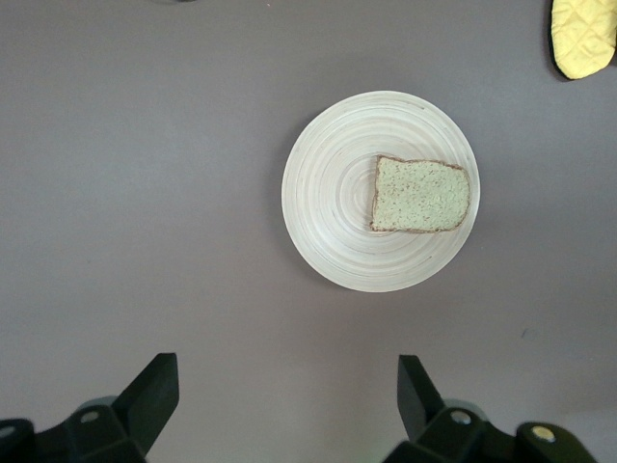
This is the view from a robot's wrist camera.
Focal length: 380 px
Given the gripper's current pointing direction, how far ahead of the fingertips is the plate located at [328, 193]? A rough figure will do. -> Around 427 mm
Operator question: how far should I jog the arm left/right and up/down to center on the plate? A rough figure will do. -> Right: 35 mm, up: 91 mm
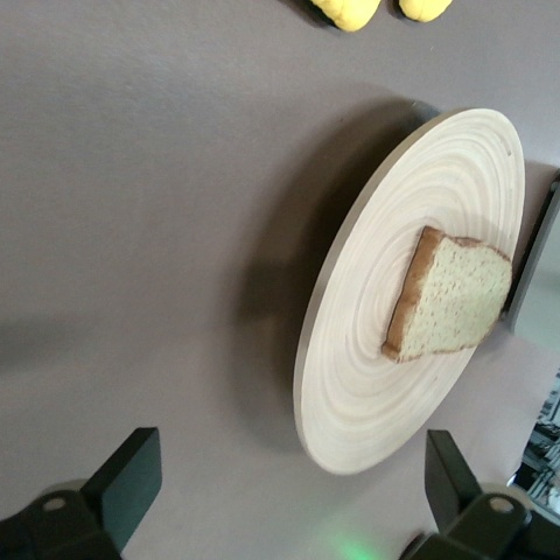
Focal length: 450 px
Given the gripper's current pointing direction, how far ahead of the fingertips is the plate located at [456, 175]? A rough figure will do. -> Around 187 mm
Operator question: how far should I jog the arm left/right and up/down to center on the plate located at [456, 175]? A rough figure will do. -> Right: 112 mm, up: 129 mm
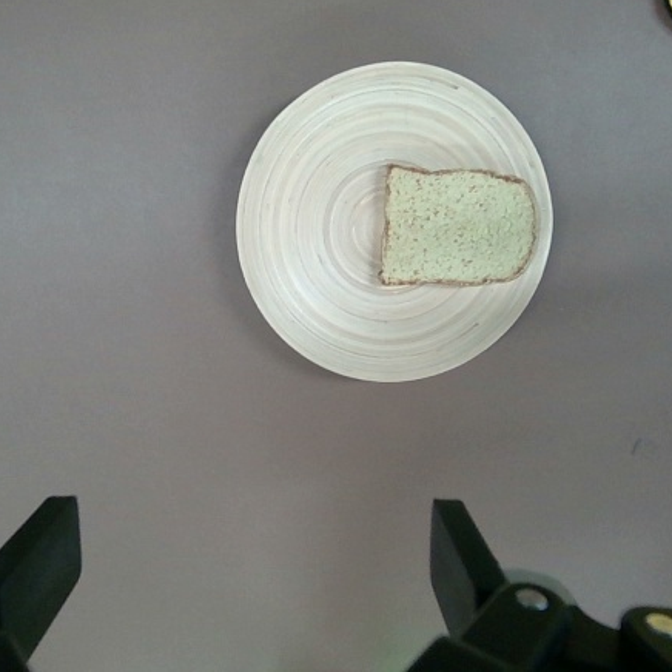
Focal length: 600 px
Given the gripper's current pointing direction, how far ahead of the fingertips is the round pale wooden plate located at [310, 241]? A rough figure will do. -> Around 438 mm
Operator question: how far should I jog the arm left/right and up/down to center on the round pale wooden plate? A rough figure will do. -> Right: 27 mm, up: 91 mm
